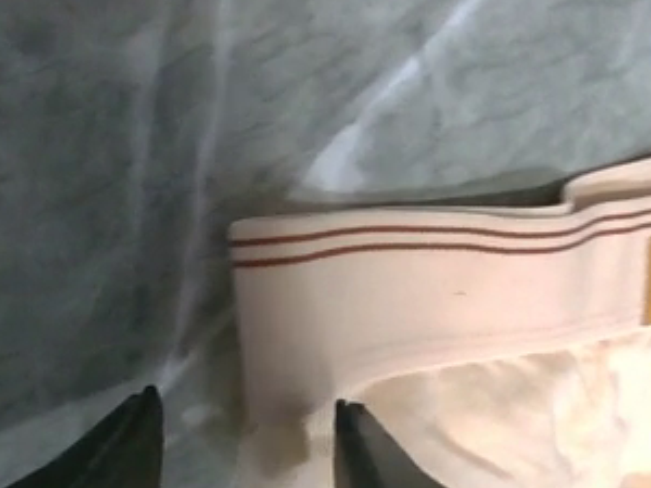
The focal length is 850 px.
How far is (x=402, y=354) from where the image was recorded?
6.90 inches

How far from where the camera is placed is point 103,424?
124mm

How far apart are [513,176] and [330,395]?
2.47 inches

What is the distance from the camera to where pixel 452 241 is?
0.18 m

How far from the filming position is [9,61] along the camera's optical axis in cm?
12.4

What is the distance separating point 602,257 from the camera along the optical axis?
0.659ft

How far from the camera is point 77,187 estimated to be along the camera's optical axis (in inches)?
5.40

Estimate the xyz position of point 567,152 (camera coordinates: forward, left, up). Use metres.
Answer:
(0.193, -0.053, 0.020)

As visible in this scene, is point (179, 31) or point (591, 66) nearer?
point (179, 31)

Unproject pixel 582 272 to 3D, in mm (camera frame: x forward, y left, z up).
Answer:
(198, -59, -7)

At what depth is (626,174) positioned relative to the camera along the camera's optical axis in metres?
0.20

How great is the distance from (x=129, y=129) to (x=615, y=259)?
12.2 centimetres

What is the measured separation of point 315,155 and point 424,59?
2.7 centimetres

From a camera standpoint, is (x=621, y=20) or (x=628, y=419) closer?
(x=621, y=20)

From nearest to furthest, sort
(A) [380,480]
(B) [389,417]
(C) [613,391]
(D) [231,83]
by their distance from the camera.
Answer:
(A) [380,480], (D) [231,83], (B) [389,417], (C) [613,391]

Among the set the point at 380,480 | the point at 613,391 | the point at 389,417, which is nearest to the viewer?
the point at 380,480

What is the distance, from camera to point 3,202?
13.2 centimetres

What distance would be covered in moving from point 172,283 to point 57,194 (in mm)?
28

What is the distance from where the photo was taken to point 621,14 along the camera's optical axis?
0.18 meters

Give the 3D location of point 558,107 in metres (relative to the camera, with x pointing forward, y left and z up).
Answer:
(0.186, -0.049, 0.029)

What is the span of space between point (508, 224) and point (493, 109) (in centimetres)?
2.5

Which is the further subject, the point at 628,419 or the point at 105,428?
the point at 628,419
